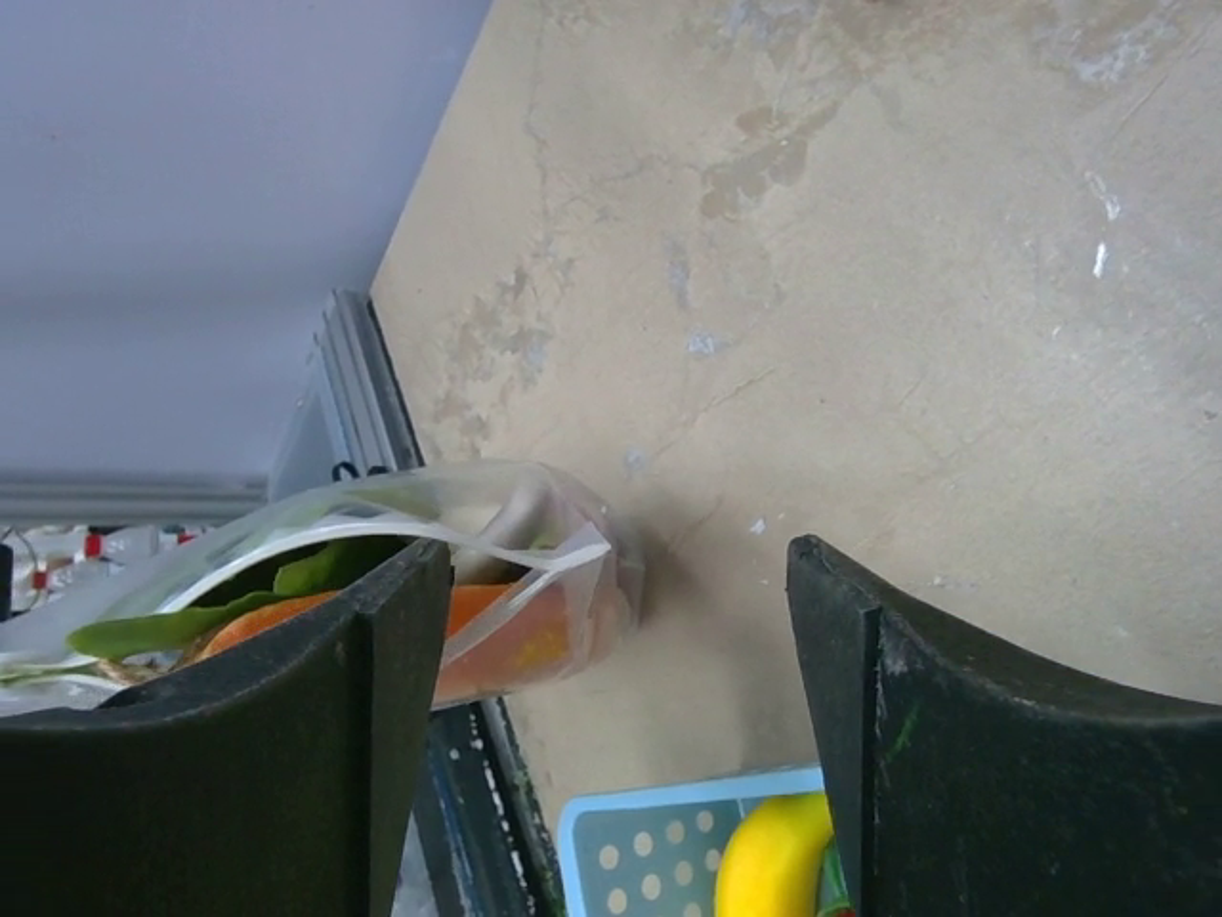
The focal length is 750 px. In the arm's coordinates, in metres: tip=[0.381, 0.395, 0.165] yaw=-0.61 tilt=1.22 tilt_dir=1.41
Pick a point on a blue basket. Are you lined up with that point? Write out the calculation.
Blue basket: pixel (642, 849)
Spot straight below the gripper: (962, 549)
Error right in the picture ≈ -0.101 m
Error up in the picture ≈ -0.109 m
Picture right, in the arm's axes = (cos(yaw), sin(yaw)) = (cos(-0.61), sin(-0.61)) = (0.820, -0.573)
Picture up, in the arm's axes = (-sin(yaw), cos(yaw)) = (0.573, 0.820)
Move = error right * picture right + error up * picture up = -0.101 * (0.820, -0.573) + (-0.109) * (0.573, 0.820) = (-0.145, -0.032) m
Goal = tip + move = (0.381, 0.395) + (-0.145, -0.032) = (0.236, 0.363) m
Length of the move = sqrt((-0.145)^2 + (-0.032)^2) = 0.148 m
Lined up (within 0.02 m)? 0.148 >= 0.02, so no
